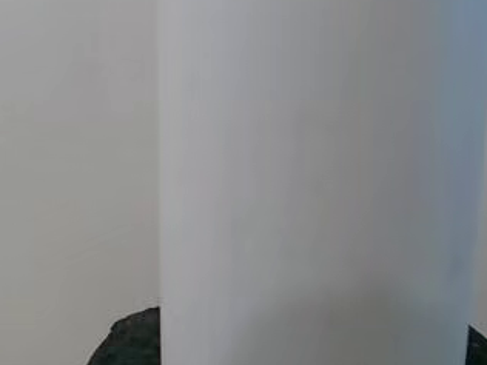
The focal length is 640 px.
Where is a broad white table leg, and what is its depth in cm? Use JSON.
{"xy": [318, 256], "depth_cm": 5.6}
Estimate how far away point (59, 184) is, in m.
0.407
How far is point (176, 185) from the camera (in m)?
0.062
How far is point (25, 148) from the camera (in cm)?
39.6
